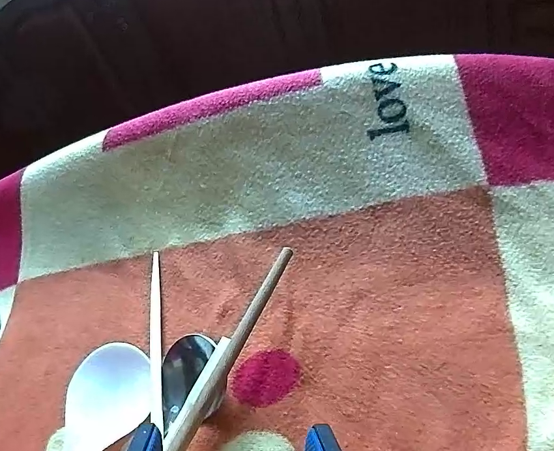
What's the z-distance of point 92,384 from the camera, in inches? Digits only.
7.4

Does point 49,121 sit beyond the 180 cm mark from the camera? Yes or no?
no

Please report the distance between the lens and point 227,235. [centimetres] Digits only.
23.9

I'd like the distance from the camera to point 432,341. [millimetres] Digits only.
167

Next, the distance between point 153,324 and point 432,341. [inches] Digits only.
5.7

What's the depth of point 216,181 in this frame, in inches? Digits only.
9.9

